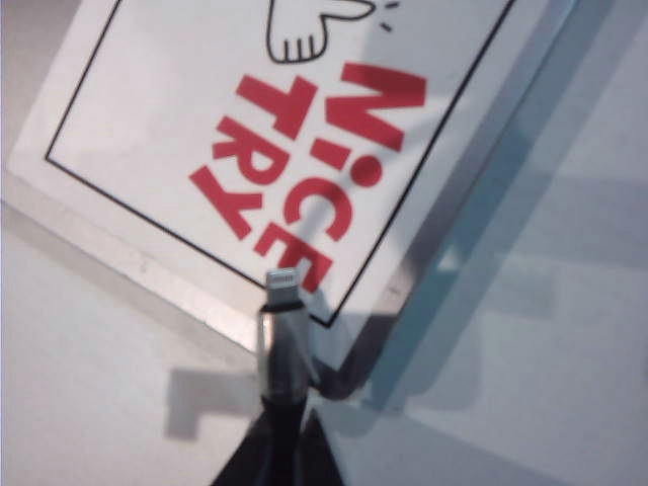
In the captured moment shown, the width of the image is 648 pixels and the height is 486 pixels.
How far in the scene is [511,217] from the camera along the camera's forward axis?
108 mm

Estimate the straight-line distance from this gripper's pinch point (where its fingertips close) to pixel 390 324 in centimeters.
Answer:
3.0

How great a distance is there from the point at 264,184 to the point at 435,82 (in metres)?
0.041

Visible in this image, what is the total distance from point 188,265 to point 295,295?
0.087 feet

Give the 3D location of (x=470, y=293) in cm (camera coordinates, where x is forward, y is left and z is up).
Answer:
(11.0, -3.3, -1.2)

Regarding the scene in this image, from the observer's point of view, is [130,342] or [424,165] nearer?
[424,165]

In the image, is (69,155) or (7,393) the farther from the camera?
(7,393)

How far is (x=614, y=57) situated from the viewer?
0.340ft

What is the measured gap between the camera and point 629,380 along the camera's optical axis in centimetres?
10.4

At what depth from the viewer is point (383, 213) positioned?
0.308ft

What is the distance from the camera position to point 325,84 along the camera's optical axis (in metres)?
0.096

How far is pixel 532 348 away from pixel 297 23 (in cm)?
8.9

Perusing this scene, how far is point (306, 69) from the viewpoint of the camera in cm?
9.6

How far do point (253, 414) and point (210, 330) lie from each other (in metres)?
0.025

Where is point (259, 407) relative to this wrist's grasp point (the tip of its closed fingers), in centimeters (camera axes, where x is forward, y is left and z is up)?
(2.4, 1.0, -0.4)

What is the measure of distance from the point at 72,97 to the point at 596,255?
0.125 m

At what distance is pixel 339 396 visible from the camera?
9.6 centimetres

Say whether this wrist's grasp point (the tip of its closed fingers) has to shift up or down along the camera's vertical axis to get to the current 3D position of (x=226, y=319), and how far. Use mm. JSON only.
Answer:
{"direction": "up", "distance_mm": 22}

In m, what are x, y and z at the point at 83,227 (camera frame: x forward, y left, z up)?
(0.105, 0.057, 0.004)

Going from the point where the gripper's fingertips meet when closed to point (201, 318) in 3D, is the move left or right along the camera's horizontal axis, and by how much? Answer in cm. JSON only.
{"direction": "left", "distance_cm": 1.9}

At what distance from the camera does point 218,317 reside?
10.0 centimetres

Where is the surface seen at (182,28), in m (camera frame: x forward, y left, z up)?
(0.101, 0.033, 0.047)

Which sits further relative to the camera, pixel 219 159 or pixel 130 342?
pixel 130 342

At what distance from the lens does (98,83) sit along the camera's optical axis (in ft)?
0.342

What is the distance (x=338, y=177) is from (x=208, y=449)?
8.0cm
